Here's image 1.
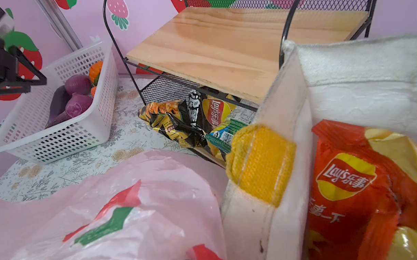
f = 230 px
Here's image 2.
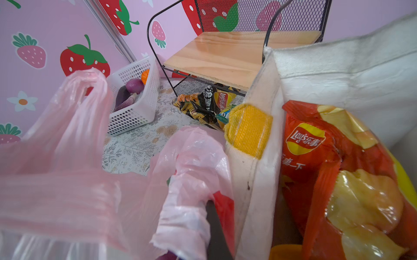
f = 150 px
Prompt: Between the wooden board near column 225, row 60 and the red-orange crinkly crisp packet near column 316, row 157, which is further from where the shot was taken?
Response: wooden board

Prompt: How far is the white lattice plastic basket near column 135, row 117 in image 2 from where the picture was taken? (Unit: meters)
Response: 0.47

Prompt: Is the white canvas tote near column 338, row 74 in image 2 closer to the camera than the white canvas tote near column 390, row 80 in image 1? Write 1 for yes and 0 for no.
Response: 1

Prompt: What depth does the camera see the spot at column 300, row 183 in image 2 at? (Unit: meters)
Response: 0.18

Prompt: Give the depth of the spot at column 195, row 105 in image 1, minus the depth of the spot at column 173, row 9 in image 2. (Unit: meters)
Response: -0.10

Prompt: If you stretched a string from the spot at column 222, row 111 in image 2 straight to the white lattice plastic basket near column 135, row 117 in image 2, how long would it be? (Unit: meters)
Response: 0.30

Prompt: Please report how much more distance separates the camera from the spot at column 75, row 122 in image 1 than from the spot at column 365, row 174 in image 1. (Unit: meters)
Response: 0.24

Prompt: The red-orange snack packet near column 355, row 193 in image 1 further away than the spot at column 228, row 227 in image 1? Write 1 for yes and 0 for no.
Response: 1

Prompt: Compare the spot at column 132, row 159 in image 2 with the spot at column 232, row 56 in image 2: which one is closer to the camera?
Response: spot at column 232, row 56 in image 2

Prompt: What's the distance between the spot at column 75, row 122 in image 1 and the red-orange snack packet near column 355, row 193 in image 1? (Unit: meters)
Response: 0.43

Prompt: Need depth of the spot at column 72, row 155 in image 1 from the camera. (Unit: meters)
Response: 0.51

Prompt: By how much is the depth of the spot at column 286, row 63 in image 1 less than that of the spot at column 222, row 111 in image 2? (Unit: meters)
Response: 0.18

